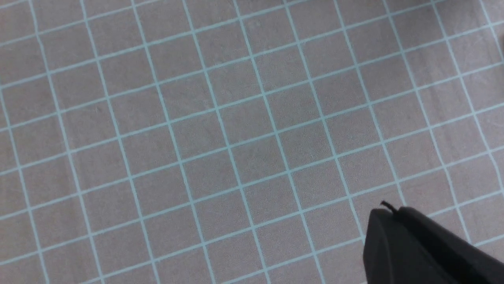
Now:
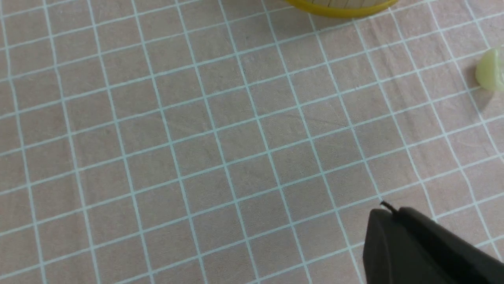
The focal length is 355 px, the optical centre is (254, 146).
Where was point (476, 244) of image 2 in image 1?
[496, 237]
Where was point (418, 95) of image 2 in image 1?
[446, 67]
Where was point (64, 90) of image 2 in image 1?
[49, 62]
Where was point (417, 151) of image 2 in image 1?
[441, 132]
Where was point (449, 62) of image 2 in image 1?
[484, 29]
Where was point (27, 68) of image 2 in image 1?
[7, 37]
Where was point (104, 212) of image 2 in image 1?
[100, 198]
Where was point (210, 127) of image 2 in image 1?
[211, 105]
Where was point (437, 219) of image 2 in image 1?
[459, 207]
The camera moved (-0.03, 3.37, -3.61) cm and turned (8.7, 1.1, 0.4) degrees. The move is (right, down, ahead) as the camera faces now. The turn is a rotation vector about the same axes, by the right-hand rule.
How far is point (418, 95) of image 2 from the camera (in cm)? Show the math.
In image 1: (446, 67)
Lens distortion: small
Without the rotation = (446, 67) rotated by (-8.7, -1.1, -0.4) degrees = (433, 121)
Parallax in y = 121 - 95 = 26 px
Pixels from centre = 121 - 146 = -25 px
Depth = (focal length * move down - pixels from centre * move ahead) / parallax = (355 * 3.37 - (-25) * (-3.61)) / 26 = (1196.35 - 90.25) / 26 = 1106.1 / 26 = 42.5 cm
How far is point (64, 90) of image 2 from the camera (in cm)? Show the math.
In image 1: (49, 62)
Lens distortion: small
Without the rotation = (49, 62) rotated by (-8.7, -1.1, -0.4) degrees = (44, 118)
Parallax in y = 118 - 90 = 28 px
Pixels from centre = 118 - 146 = -28 px
Depth = (focal length * move down - pixels from centre * move ahead) / parallax = (355 * 3.37 - (-28) * (-3.61)) / 28 = (1196.35 - 101.08) / 28 = 1095.27 / 28 = 39.1 cm
